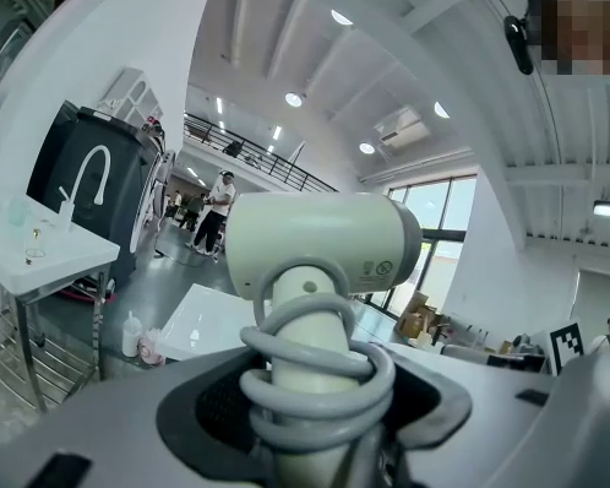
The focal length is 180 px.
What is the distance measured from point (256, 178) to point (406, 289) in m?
5.63

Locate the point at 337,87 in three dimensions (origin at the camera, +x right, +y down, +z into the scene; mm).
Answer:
(912, -4768, 4641)

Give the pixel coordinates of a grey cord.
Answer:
(316, 391)

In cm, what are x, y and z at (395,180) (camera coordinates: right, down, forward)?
(304.7, -219.7, 575.2)

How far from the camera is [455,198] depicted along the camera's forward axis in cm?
395.9

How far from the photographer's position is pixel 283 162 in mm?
6473

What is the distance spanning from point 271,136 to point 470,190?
24.652 ft

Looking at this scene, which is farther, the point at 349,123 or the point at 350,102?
the point at 349,123

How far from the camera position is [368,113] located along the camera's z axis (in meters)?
5.00

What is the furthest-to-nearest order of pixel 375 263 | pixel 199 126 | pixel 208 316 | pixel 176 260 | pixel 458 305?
pixel 199 126, pixel 458 305, pixel 176 260, pixel 208 316, pixel 375 263

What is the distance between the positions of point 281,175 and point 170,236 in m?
4.23

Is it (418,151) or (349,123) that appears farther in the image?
(349,123)

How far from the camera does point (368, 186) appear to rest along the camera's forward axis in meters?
7.09

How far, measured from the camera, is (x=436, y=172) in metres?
4.26

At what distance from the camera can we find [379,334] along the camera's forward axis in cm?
267.6

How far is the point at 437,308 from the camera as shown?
340.3 cm

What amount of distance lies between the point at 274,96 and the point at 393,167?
15.785ft

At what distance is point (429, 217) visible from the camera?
4.57m
